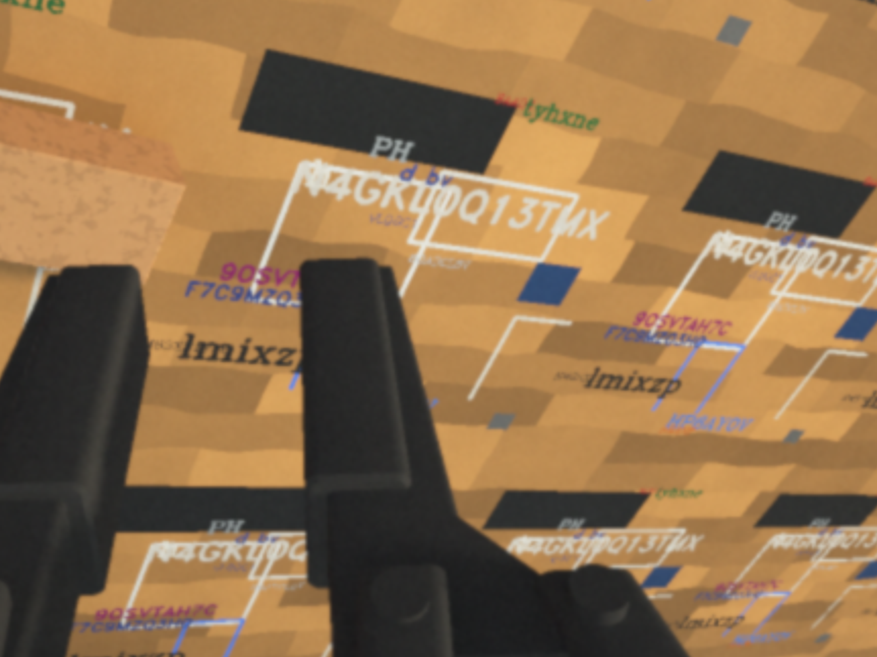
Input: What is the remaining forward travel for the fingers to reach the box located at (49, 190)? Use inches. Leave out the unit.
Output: 5.9
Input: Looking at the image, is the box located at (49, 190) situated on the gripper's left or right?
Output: left
